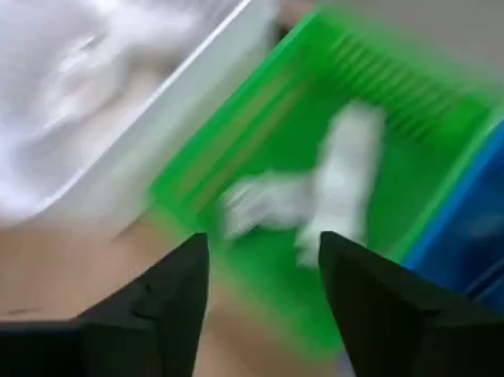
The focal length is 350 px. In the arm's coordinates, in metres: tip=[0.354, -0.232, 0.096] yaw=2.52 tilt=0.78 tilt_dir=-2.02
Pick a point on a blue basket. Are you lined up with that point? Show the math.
Blue basket: pixel (497, 234)
Where the gripper would land if lowered straight down: (284, 284)
Error right in the image ≈ 0.116 m
Error up in the image ≈ 0.023 m
Image right, in the arm's axes = (cos(yaw), sin(yaw)) = (cos(2.52), sin(2.52)) = (-0.813, 0.582)
Image up, in the arm's axes = (-sin(yaw), cos(yaw)) = (-0.582, -0.813)
Move = error right × image right + error up × image up = 0.116 × (-0.813, 0.582) + 0.023 × (-0.582, -0.813) = (-0.108, 0.049) m
New position = tip + move = (0.354, -0.232) + (-0.108, 0.049) = (0.246, -0.183) m
Distance to move = √((-0.108)² + 0.049²) = 0.119 m
Lined up (within 0.02 m)? 0.119 ≥ 0.02, so no
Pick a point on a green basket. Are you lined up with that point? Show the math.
Green basket: pixel (338, 62)
Where the gripper would land if lowered straight down: (284, 284)
Error right in the image ≈ 0.041 m
Error up in the image ≈ 0.125 m
Image right, in the arm's axes = (cos(yaw), sin(yaw)) = (cos(2.52), sin(2.52)) = (-0.813, 0.582)
Image up, in the arm's axes = (-sin(yaw), cos(yaw)) = (-0.582, -0.813)
Move = error right × image right + error up × image up = 0.041 × (-0.813, 0.582) + 0.125 × (-0.582, -0.813) = (-0.106, -0.078) m
New position = tip + move = (0.354, -0.232) + (-0.106, -0.078) = (0.248, -0.310) m
Distance to move = √((-0.106)² + (-0.078)²) = 0.132 m
Lined up (within 0.02 m)? 0.132 ≥ 0.02, so no
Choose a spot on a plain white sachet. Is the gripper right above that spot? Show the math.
Plain white sachet: pixel (352, 147)
Where the gripper would land if lowered straight down: (284, 284)
Error right in the image ≈ 0.043 m
Error up in the image ≈ 0.069 m
Image right, in the arm's axes = (cos(yaw), sin(yaw)) = (cos(2.52), sin(2.52)) = (-0.813, 0.582)
Image up, in the arm's axes = (-sin(yaw), cos(yaw)) = (-0.582, -0.813)
Move = error right × image right + error up × image up = 0.043 × (-0.813, 0.582) + 0.069 × (-0.582, -0.813) = (-0.075, -0.031) m
New position = tip + move = (0.354, -0.232) + (-0.075, -0.031) = (0.279, -0.263) m
Distance to move = √((-0.075)² + (-0.031)²) = 0.081 m
Lined up (within 0.02 m)? 0.081 ≥ 0.02, so no
